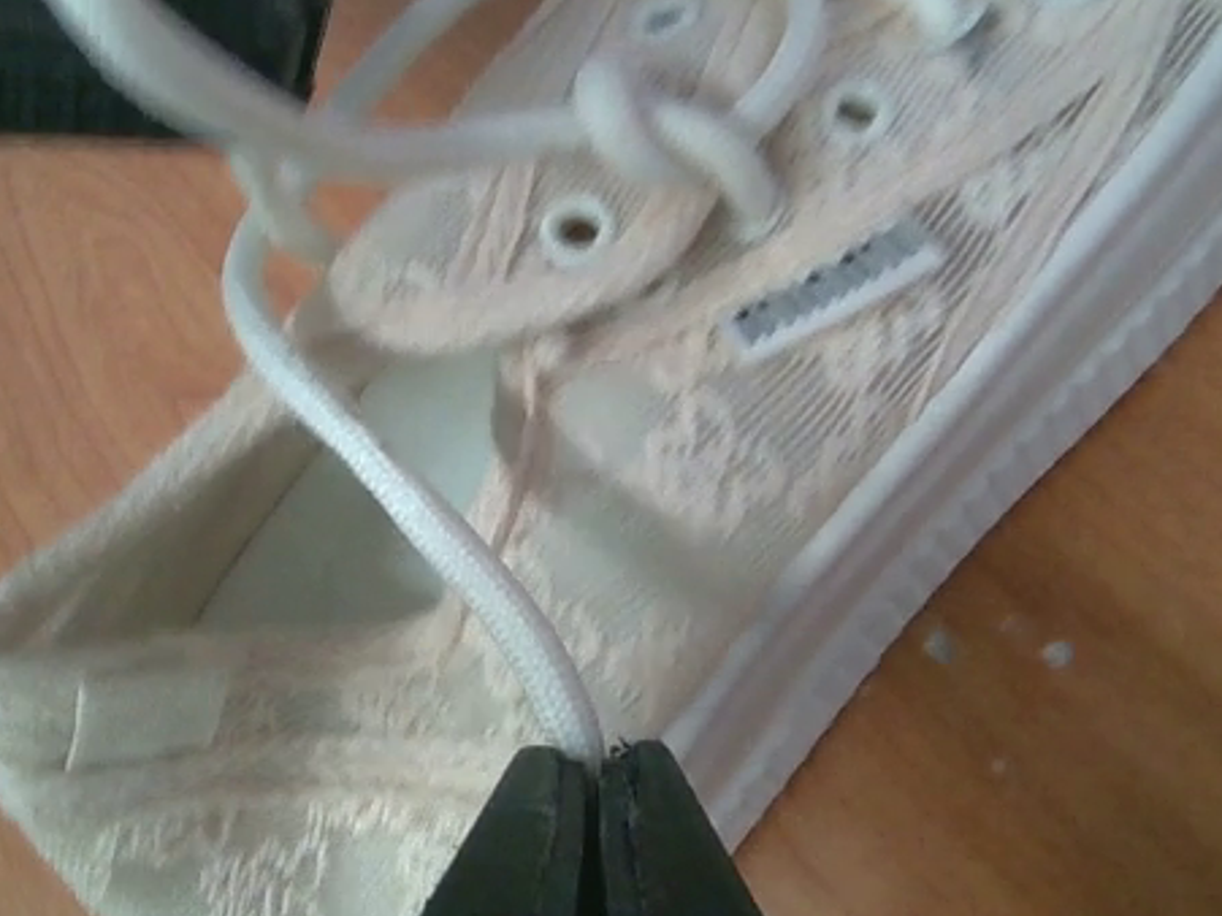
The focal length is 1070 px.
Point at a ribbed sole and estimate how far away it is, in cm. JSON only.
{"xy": [1030, 397], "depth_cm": 12.7}
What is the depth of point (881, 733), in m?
0.147
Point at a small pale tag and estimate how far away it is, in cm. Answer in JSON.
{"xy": [134, 716], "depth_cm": 11.5}
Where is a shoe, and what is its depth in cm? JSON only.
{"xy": [906, 107], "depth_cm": 12.2}
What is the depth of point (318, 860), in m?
0.119
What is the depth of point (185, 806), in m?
0.119
